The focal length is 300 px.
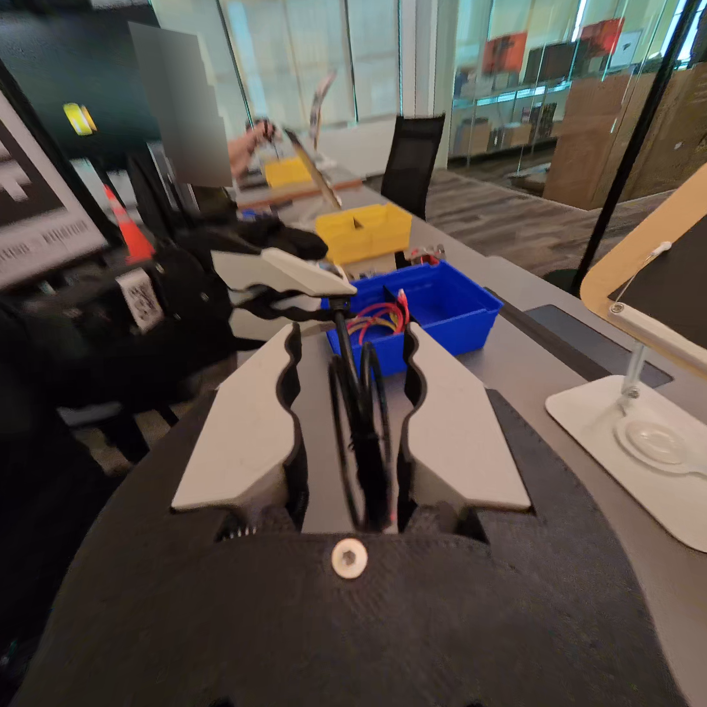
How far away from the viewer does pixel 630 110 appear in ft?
7.56

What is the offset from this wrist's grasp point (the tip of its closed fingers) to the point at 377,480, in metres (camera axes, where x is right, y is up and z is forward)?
(0.015, -0.098, 0.041)

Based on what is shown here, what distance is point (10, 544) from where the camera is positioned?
249 mm

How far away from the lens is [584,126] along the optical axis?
2.60 m

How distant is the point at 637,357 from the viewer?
0.38 metres

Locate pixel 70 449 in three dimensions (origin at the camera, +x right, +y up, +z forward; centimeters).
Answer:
(-31.7, -10.8, 33.1)

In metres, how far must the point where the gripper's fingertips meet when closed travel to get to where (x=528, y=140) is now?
6.15

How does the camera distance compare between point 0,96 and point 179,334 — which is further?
point 0,96

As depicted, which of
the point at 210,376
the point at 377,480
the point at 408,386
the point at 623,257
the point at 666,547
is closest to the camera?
the point at 408,386

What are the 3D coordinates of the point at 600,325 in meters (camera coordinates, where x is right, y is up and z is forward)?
(0.493, 0.056, 0.594)

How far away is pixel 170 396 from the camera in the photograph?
0.49 m

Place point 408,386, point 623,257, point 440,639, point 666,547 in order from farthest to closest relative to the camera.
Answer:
point 623,257
point 666,547
point 408,386
point 440,639

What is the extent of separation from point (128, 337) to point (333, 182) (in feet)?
6.44

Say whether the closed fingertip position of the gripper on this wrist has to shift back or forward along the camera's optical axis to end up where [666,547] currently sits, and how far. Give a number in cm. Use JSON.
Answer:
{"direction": "forward", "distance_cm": 16.4}

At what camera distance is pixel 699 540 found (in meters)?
0.31

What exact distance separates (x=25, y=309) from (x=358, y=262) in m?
0.90

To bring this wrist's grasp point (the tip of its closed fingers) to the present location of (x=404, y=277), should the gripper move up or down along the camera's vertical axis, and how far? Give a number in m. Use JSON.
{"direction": "up", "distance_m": 0.153}

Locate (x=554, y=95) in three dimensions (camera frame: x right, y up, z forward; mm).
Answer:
(2864, 3689, 4236)

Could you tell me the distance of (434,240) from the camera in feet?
3.47

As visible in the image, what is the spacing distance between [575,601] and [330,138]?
218.09 inches

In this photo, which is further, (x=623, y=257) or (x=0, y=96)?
(x=0, y=96)

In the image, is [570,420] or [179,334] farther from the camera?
[570,420]

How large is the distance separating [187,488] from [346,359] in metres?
0.10

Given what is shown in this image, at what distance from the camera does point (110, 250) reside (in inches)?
23.66

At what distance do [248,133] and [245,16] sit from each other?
3.64m

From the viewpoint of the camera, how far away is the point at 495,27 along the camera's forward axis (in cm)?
402.5

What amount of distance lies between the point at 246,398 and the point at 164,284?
0.20 m
